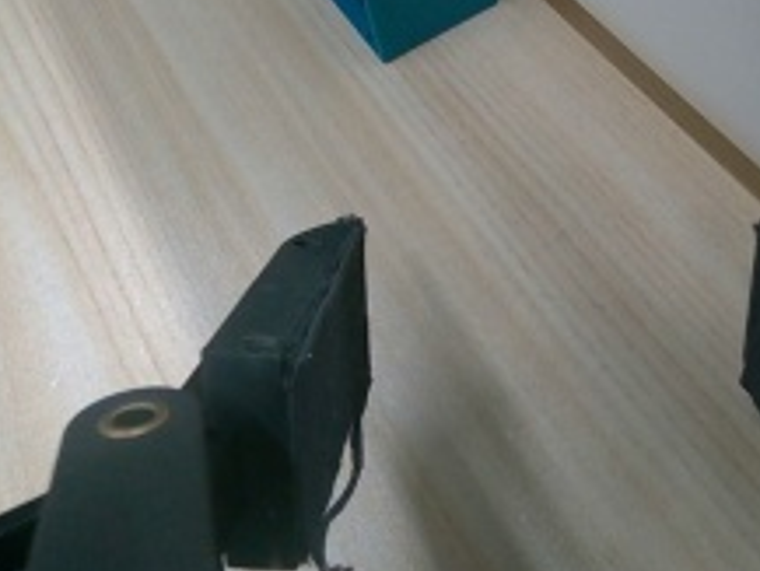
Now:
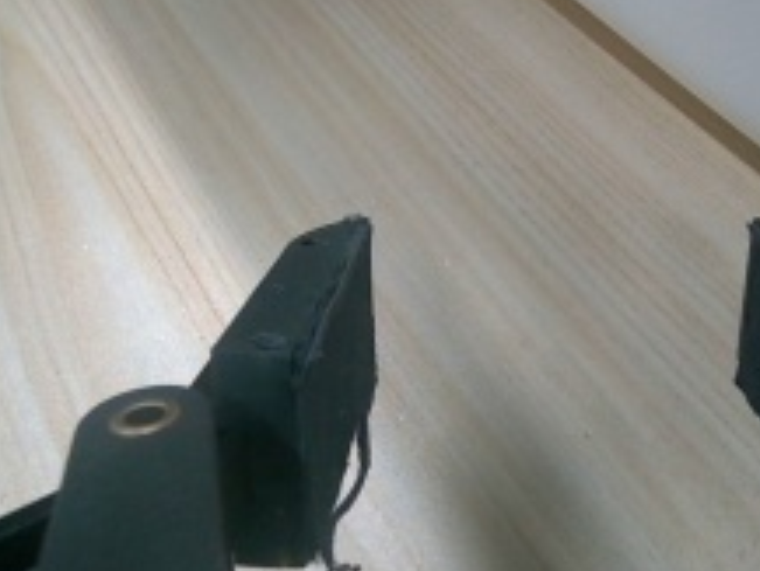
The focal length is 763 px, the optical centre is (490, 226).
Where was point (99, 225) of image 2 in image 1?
[71, 352]
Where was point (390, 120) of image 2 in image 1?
[434, 227]
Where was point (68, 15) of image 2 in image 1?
[46, 63]
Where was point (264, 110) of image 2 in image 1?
[278, 204]
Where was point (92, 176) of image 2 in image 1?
[65, 283]
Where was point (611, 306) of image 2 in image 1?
[717, 510]
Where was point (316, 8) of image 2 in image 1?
[344, 69]
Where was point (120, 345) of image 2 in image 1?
hidden
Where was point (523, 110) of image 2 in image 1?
[600, 222]
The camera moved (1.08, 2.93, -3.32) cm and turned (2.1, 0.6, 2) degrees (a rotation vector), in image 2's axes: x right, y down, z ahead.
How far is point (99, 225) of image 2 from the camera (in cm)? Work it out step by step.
Match in image 1: (71, 352)
Lens distortion: small
Without the rotation = (71, 352) rotated by (-2.1, -0.6, -2) degrees = (63, 397)
Disparity in y = 397 - 225 = 172 px
Pixels from centre = 397 - 226 = 171 px
Depth = (focal length × move down - pixels from centre × move ahead) / disparity = (763 × 2.93 - 171 × (-3.32)) / 172 = (2235.59 - (-567.72)) / 172 = 2803.31 / 172 = 16.3 cm
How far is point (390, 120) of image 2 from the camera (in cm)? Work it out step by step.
Match in image 1: (434, 227)
Lens distortion: small
Without the rotation = (434, 227) rotated by (-2.1, -0.6, -2) degrees = (426, 257)
Disparity in y = 257 - 120 = 137 px
Pixels from centre = 257 - 226 = 31 px
Depth = (focal length × move down - pixels from centre × move ahead) / disparity = (763 × 2.93 - 31 × (-3.32)) / 137 = (2235.59 - (-102.92)) / 137 = 2338.51 / 137 = 17.1 cm
